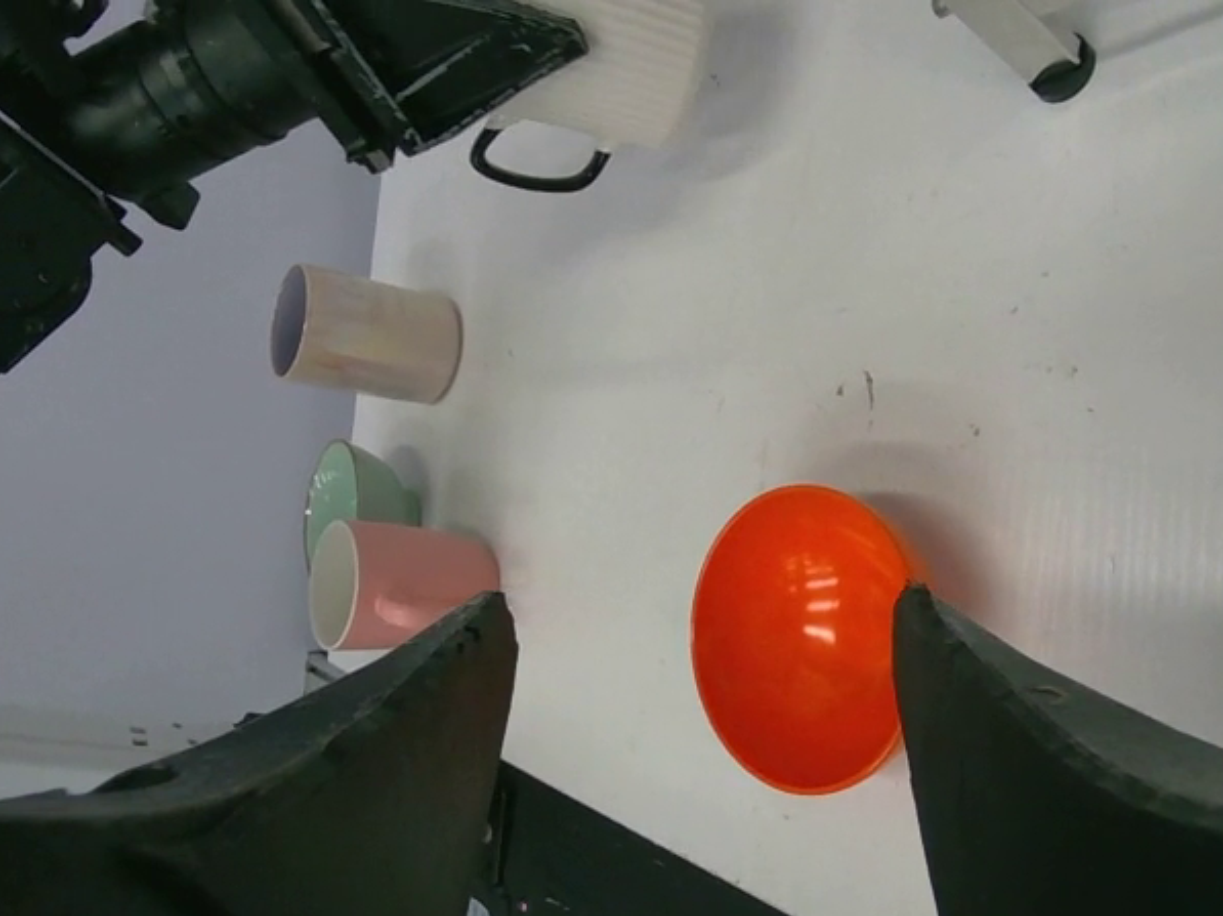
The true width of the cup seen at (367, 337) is 7.8 centimetres.
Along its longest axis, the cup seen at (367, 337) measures 13.4 centimetres.
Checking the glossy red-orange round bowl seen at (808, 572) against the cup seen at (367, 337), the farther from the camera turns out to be the cup.
